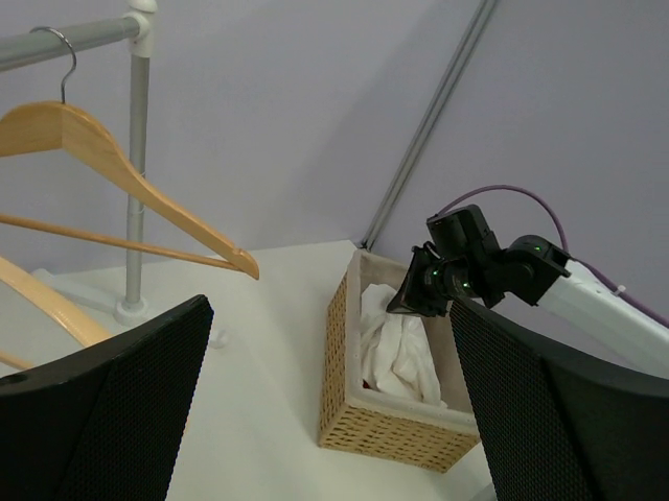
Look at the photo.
Prompt: What is the true 3D distance from the surface at (595, 99) to the surface at (207, 74)? In mm, please. Tell me briefly.
Response: Roughly 718 mm.

Prompt: Tell me the distance from the camera to the surface at (506, 432). In mm, please. Tell me briefly.
Response: The surface at (506, 432) sits about 103 mm away.

Prompt: Estimate the distance from the camera to the surface at (374, 75). In mm, please. Tell me briefly.
Response: 870 mm, roughly.

Prompt: What depth does the camera see the surface at (595, 99) at? In mm, please. Tell me briefly.
Response: Roughly 771 mm.

Prompt: Could you tell me how far apart the surface at (644, 81) and the surface at (613, 476) really are? In mm, please. Tell me briefly.
Response: My estimate is 884 mm.

Prompt: Compute the depth of the surface at (207, 74) in camera coordinates. In mm, please. Tell me briefly.
Response: Around 679 mm.

Prompt: I'm trying to tell which is farther from the camera, the surface at (613, 476) or the surface at (644, 81). Tell me briefly.
Response: My answer is the surface at (644, 81).

